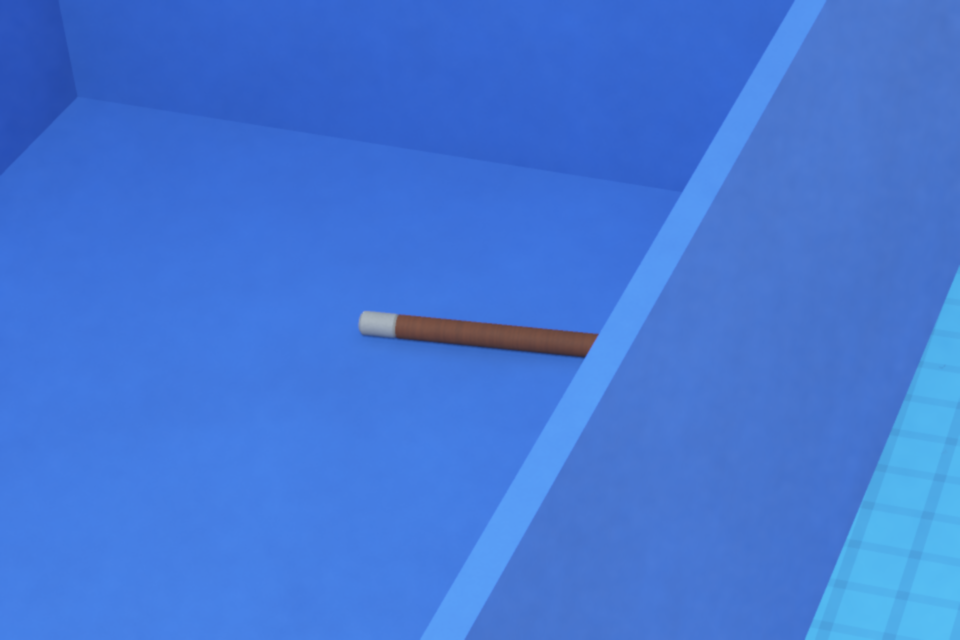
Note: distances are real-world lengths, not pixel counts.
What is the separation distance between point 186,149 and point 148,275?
91mm

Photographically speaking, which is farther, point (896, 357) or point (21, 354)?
point (21, 354)

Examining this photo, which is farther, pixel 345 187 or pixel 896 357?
pixel 345 187

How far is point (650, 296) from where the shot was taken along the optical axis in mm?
546

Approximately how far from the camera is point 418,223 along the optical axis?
96.5 centimetres

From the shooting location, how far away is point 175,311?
92.9cm

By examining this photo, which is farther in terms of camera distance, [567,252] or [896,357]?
[567,252]

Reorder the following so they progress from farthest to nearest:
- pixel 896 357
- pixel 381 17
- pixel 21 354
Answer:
pixel 381 17 → pixel 21 354 → pixel 896 357

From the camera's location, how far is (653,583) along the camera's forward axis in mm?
583

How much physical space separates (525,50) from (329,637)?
0.927 ft

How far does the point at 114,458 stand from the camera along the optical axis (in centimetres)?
86.0

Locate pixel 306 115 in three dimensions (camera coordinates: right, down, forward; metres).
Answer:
(-0.073, -0.086, 1.021)

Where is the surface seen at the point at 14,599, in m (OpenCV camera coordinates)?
(-0.154, 0.092, 0.804)

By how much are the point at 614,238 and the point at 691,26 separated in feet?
0.29

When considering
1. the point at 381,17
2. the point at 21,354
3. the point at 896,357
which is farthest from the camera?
the point at 381,17

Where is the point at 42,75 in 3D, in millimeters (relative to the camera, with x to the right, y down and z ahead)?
(-186, -104, 1034)

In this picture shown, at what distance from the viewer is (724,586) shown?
2.140 feet

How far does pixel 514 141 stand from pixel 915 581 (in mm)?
286

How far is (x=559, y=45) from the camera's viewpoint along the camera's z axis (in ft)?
3.12

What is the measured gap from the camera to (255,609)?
79.1cm

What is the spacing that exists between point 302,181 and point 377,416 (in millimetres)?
161

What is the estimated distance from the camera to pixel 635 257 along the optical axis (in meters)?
0.94

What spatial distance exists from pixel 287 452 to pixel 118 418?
2.66 inches
